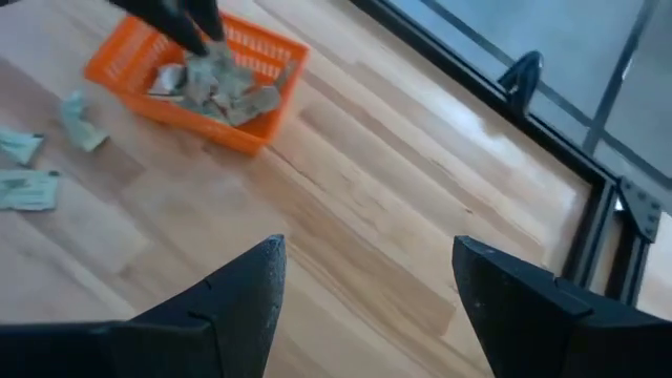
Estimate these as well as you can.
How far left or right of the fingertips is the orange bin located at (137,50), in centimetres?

left 19.2

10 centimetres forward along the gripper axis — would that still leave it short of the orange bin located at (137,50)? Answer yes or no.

yes

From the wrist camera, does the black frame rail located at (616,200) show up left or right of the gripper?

right

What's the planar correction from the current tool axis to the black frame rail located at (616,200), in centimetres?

right 31.7, down 9.6

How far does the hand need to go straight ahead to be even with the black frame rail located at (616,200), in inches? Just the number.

10.9

